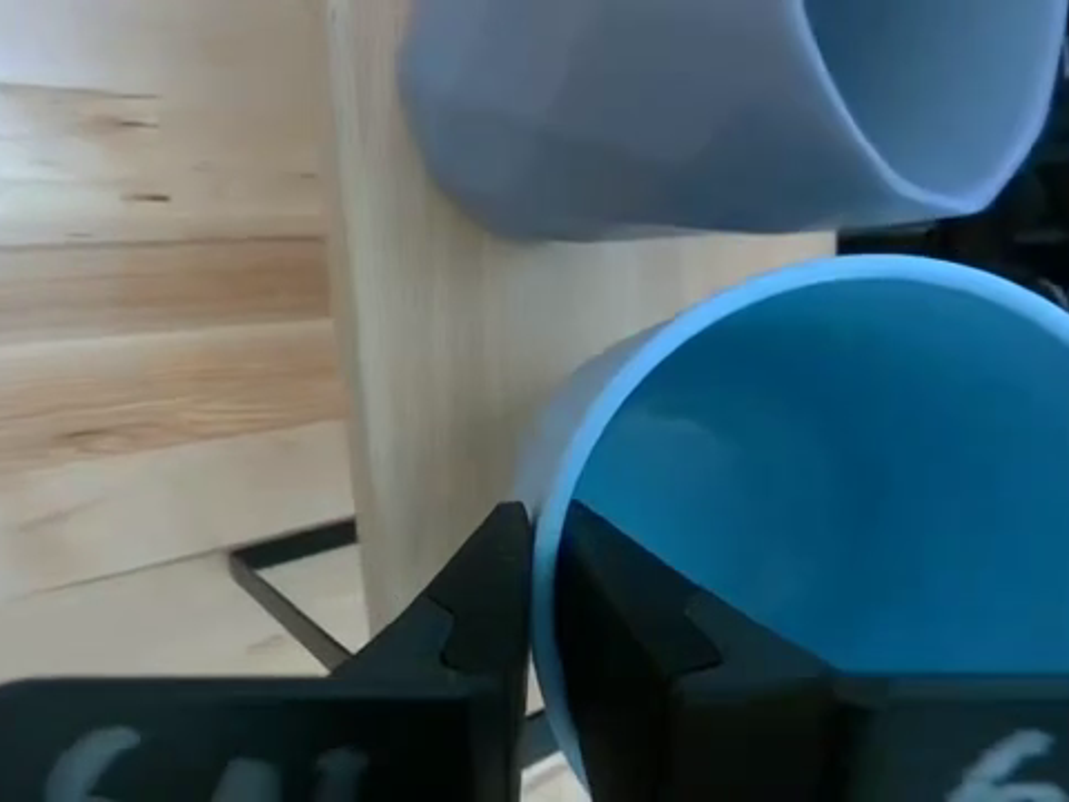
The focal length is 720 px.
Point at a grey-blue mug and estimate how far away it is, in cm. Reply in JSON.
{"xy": [707, 112], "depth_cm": 9.9}
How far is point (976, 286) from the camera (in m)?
0.094
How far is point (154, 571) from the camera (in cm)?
27.6
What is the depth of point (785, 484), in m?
0.149
